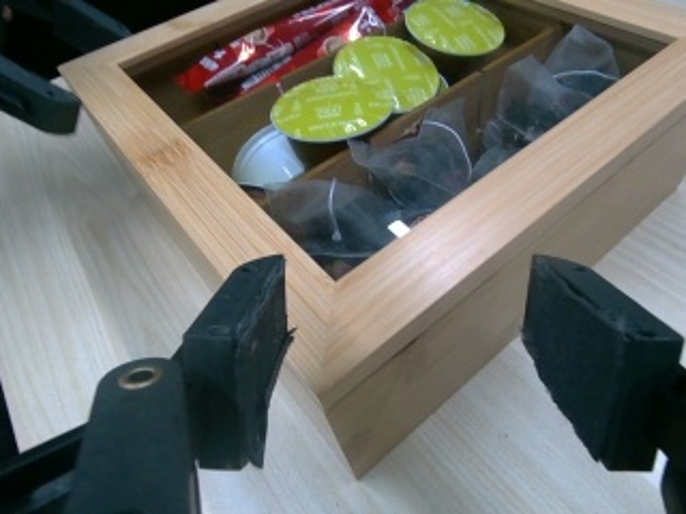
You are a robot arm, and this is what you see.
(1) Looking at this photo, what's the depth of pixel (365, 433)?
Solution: 15.2 centimeters.
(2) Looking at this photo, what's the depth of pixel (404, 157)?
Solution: 17.7 centimeters.
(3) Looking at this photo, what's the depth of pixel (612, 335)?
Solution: 6.8 centimeters.
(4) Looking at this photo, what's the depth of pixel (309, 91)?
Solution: 20.9 centimeters.
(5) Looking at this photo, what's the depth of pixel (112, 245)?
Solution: 28.1 centimeters.
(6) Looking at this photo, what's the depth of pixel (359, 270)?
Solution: 13.4 centimeters.
